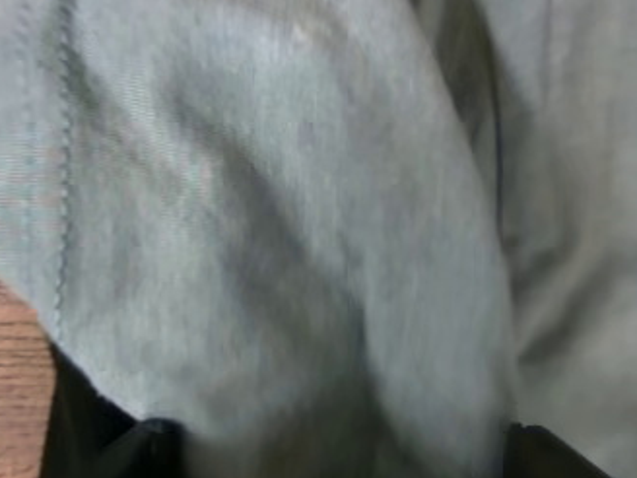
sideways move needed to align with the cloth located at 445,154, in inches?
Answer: Right by 0.6 in
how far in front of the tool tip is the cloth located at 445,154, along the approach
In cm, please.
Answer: 1.9 cm
